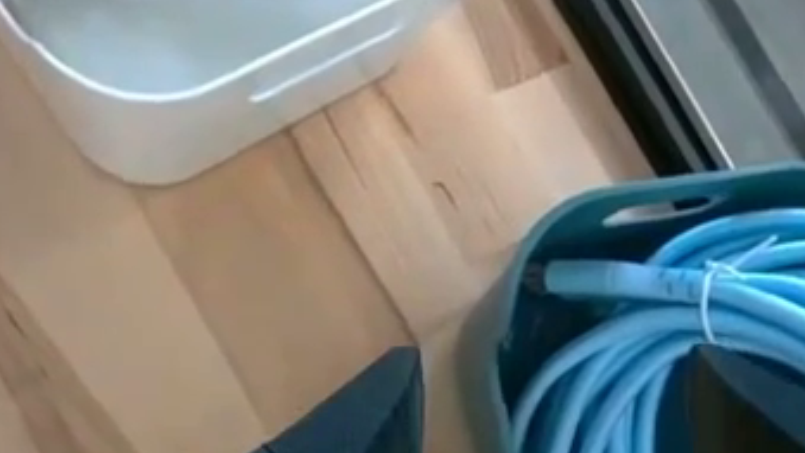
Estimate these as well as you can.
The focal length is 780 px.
Operator: If the white bin located at (210, 43) were picked up and set down at the blue bin located at (495, 356), which way would it have moved across the image: left or right?
Robot: right
Operator: The white bin located at (210, 43) won't move. To reach it, does the blue bin located at (495, 356) go up or down in the image?
Robot: up
